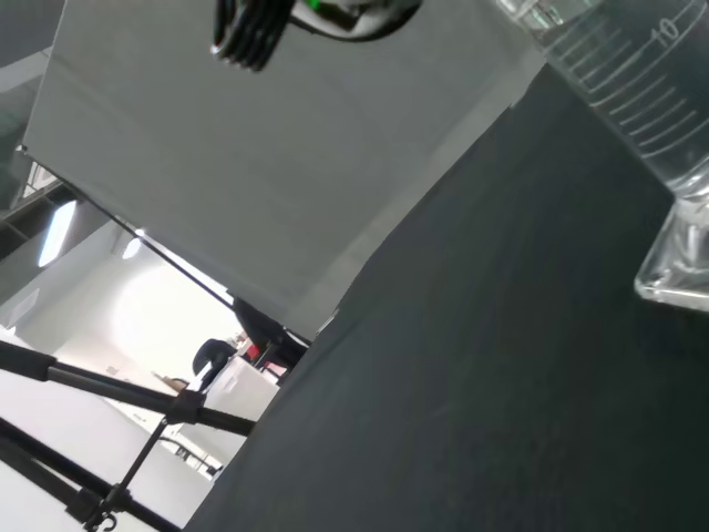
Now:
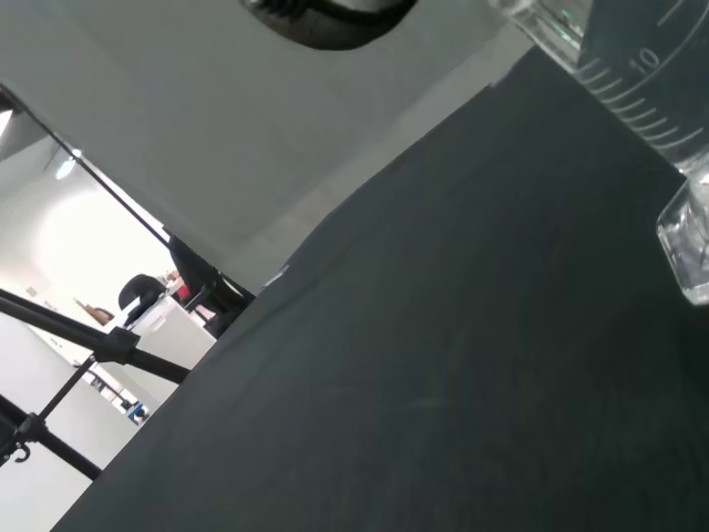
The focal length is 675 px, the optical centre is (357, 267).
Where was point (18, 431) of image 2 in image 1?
[103, 501]
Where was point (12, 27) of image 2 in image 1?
[65, 123]
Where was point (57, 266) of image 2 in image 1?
[132, 342]
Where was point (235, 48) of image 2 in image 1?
[270, 111]
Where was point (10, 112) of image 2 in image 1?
[74, 202]
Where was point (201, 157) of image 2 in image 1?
[251, 219]
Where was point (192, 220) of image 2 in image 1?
[250, 279]
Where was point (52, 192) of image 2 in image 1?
[121, 272]
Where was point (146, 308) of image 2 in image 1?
[218, 371]
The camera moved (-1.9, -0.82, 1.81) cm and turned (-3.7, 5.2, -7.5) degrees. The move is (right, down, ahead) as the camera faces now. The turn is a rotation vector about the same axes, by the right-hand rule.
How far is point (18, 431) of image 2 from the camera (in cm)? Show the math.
In image 1: (103, 501)
Lens distortion: small
Without the rotation = (103, 501) rotated by (3.7, -5.2, 7.5) degrees = (9, 422)
Shift in x = 9 − 18 = -9 px, too small to triangulate
Depth ≈ 80.5 cm
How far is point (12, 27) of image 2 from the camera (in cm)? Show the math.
In image 1: (65, 123)
Lens distortion: small
Without the rotation = (65, 123) rotated by (3.7, -5.2, 7.5) degrees = (9, 26)
Shift in x = 9 − 12 = -3 px, too small to triangulate
Depth ≈ 207.3 cm
